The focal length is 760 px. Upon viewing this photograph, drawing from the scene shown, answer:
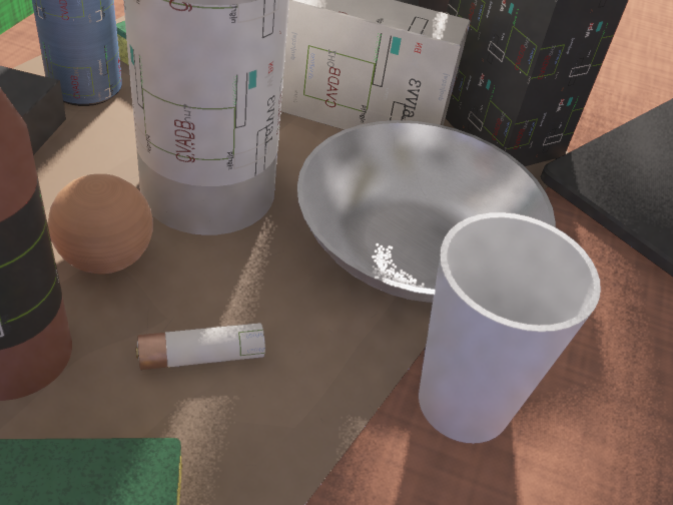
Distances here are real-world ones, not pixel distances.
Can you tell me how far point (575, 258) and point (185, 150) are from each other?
22.0 centimetres

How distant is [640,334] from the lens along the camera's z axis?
1.515 feet

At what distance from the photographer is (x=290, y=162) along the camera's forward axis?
0.537 meters

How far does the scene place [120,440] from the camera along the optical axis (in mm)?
344

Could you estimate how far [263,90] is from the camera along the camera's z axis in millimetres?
420

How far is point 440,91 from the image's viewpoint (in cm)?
52.5

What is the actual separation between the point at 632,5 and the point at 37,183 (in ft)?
2.223

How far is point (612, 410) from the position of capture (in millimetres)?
419

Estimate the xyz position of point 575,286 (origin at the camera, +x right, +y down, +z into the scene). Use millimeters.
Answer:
(111, 16, 352)

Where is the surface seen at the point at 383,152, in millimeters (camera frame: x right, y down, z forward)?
(32, -68, 517)

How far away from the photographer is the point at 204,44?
15.06 inches

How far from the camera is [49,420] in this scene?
37.4 cm

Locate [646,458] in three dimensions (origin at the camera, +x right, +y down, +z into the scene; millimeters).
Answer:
(164, 109, 399)

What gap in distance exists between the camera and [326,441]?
0.383m

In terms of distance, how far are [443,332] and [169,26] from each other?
201 millimetres
